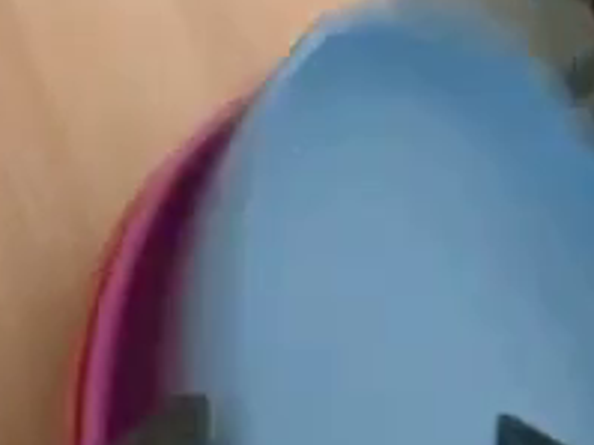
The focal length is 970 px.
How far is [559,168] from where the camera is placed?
0.242 meters

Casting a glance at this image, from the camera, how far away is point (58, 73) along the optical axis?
0.203 m

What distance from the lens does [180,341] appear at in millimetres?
146

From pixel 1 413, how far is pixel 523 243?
132 mm

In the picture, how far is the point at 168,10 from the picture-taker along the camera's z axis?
0.777ft

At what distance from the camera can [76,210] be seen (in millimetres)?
189

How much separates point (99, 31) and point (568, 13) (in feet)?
9.977

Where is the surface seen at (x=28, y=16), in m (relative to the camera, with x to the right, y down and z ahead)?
(-0.058, -0.044, 0.206)

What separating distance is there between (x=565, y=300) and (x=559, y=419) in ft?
0.099

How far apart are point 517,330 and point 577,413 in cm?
2.5

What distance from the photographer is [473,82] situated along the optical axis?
0.743 ft

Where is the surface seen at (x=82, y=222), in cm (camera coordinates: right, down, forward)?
(-4.2, 0.0, 18.8)

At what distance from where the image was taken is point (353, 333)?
19.2cm

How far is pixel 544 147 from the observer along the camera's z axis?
24.0 centimetres

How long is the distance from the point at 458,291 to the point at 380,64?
0.178 ft

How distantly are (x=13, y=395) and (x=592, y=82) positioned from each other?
8.567ft

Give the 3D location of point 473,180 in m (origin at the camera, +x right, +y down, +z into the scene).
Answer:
(0.041, -0.010, 0.230)

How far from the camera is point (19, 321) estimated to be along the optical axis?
0.172 metres
